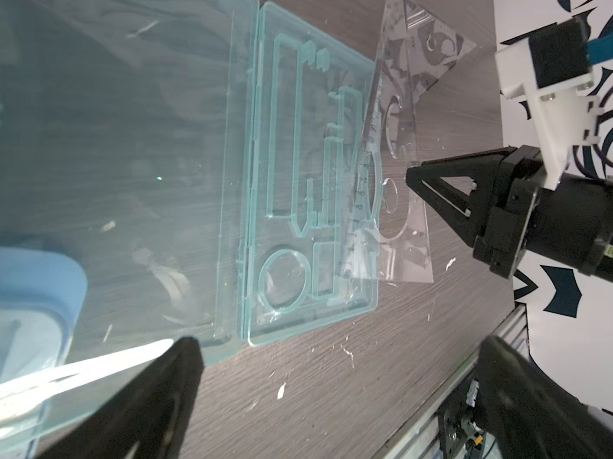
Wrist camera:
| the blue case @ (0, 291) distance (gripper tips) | 16.6 centimeters. |
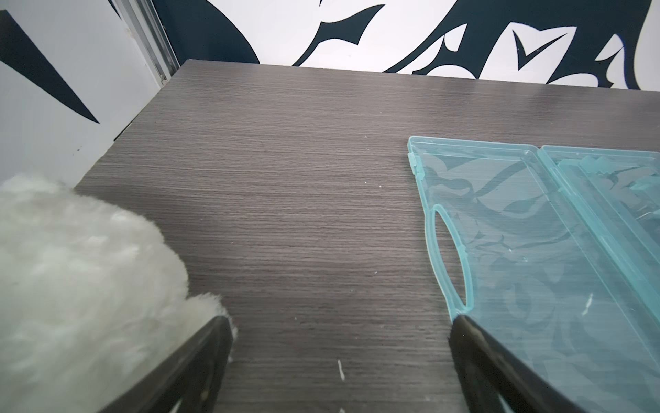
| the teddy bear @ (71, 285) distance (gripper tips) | 9.4 centimeters. |
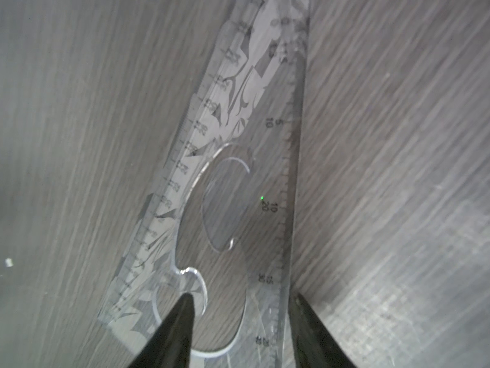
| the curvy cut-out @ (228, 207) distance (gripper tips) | 4.2 centimeters. |
